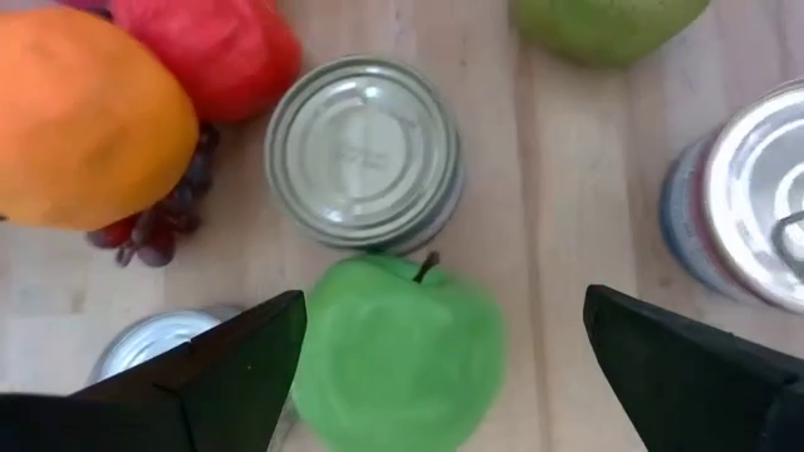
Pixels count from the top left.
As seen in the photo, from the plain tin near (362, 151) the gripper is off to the right.
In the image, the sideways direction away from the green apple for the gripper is right.
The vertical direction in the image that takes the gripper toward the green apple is down.
